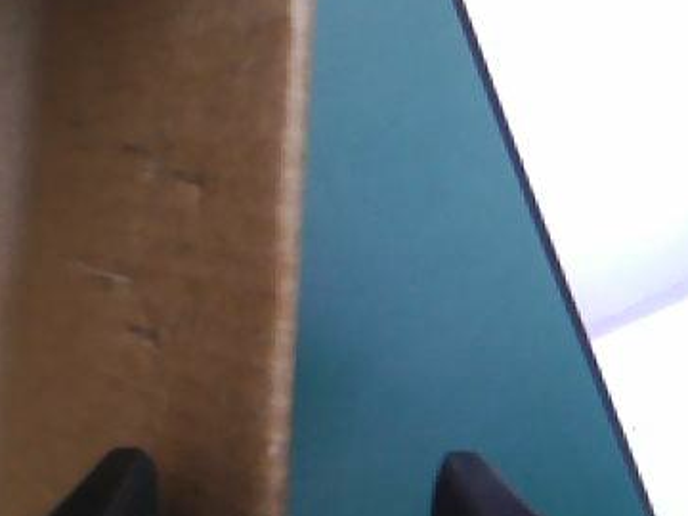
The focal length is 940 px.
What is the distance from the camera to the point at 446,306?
221 mm

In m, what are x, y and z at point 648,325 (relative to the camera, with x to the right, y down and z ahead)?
(0.113, 0.025, 0.361)

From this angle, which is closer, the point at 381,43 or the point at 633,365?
the point at 381,43

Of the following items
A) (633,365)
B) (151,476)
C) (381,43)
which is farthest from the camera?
(633,365)

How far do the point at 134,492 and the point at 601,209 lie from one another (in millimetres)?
287

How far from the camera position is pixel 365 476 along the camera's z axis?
0.220 meters

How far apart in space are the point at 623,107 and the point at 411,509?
0.203 meters

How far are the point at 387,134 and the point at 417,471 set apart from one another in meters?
0.079

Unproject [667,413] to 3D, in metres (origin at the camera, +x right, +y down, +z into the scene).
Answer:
(0.118, 0.057, 0.355)

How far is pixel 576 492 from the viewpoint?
22.9 centimetres

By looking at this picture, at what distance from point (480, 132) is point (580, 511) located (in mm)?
93

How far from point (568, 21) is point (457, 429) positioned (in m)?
0.197

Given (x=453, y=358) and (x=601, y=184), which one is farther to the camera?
(x=601, y=184)

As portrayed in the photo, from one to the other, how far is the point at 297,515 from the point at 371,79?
101 mm

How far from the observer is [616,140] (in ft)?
1.191

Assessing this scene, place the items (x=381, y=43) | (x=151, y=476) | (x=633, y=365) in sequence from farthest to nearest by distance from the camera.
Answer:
(x=633, y=365) → (x=381, y=43) → (x=151, y=476)

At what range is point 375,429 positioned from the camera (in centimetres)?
21.9

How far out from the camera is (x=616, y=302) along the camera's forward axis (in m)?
0.360

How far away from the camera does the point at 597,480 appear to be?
0.754 ft

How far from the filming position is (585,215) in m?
0.360

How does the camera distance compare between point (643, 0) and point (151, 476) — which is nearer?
point (151, 476)

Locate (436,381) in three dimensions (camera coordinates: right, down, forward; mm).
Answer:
(22, 29, 221)

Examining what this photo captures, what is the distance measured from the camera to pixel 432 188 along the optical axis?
0.218 m
